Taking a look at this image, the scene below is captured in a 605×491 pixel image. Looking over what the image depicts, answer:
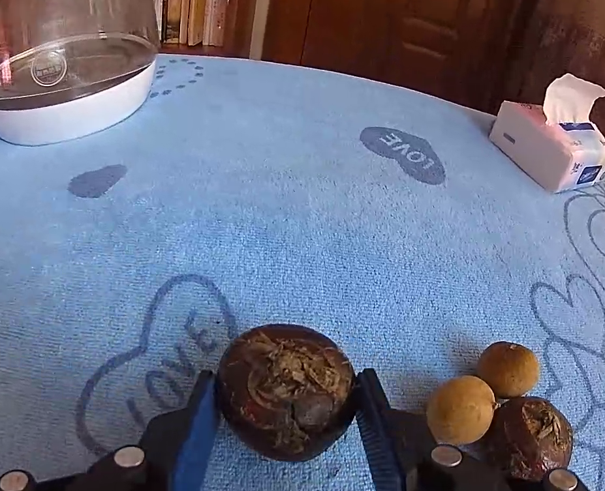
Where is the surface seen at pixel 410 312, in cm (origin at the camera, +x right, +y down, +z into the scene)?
(4.9, 3.0, 17.7)

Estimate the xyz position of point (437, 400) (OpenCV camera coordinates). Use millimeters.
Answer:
(49, 54, 130)

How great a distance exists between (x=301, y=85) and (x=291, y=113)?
68 mm

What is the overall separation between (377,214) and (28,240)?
0.611 feet

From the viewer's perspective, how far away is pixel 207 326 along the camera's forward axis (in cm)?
15.2

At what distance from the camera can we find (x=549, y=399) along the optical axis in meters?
0.15

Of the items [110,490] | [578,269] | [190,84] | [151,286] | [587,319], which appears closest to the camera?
[110,490]

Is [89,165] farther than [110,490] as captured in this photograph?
Yes

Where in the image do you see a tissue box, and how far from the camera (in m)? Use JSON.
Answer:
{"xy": [553, 154], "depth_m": 0.296}

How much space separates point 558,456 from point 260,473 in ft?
0.37

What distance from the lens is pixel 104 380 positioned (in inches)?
4.94

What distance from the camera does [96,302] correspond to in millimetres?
148

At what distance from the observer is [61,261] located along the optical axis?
0.517 ft

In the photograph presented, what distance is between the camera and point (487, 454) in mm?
126

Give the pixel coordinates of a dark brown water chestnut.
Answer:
[287, 392]

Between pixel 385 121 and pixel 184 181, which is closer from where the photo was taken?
pixel 184 181

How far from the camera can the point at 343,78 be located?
38.6cm

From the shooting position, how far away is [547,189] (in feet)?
1.01

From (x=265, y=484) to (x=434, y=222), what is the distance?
0.574 ft

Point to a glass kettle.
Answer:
(57,10)
